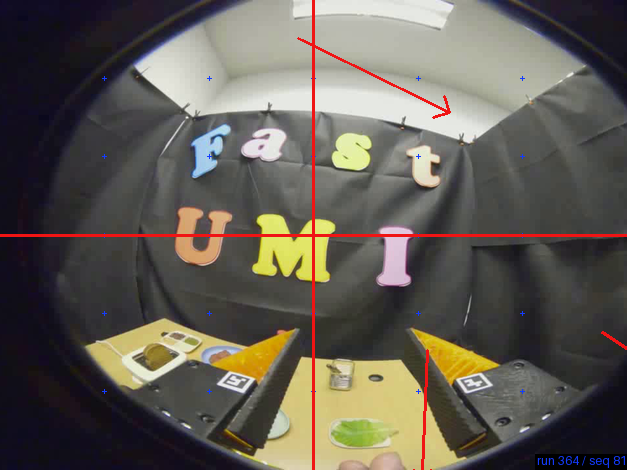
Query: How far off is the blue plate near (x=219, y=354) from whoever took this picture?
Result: 64.2 centimeters
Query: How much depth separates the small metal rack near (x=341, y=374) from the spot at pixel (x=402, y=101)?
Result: 48.6 centimeters
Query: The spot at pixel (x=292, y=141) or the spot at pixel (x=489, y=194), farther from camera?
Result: the spot at pixel (x=292, y=141)
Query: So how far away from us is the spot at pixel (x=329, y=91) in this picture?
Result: 106.0 centimeters
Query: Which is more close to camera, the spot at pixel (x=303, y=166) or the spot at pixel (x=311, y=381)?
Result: the spot at pixel (x=311, y=381)
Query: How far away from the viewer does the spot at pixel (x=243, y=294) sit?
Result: 92.3 centimeters
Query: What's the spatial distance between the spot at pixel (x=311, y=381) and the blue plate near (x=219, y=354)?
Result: 38.1 centimeters
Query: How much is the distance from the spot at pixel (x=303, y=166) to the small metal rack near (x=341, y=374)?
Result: 102.0 centimeters
